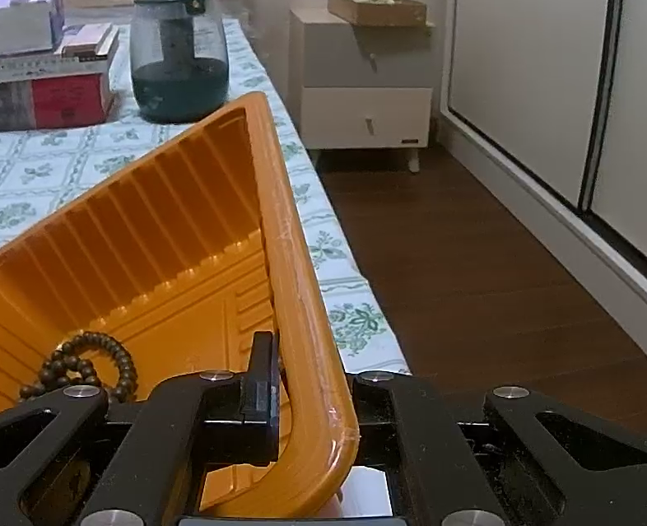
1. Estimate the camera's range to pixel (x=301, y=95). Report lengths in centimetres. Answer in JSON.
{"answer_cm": 173.5}
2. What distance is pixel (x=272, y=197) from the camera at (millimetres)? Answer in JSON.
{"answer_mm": 191}
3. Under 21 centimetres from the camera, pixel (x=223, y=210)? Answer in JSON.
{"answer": false}
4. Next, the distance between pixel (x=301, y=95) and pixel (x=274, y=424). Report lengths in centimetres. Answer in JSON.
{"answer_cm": 171.4}
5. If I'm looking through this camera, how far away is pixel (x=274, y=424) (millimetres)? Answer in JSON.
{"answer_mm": 98}
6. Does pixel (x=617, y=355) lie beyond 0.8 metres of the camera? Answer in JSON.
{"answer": true}
